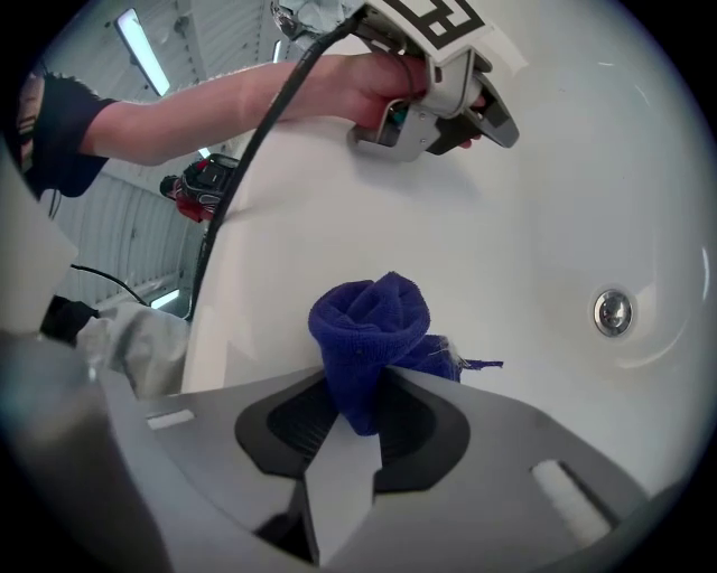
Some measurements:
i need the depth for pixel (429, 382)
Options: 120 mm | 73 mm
73 mm
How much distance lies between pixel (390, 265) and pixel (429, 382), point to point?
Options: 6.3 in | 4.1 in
4.1 in
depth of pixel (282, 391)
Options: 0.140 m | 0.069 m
0.069 m
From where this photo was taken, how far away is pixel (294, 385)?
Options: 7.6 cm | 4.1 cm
7.6 cm
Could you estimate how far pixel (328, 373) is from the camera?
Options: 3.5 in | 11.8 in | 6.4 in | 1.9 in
3.5 in
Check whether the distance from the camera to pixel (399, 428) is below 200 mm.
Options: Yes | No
Yes
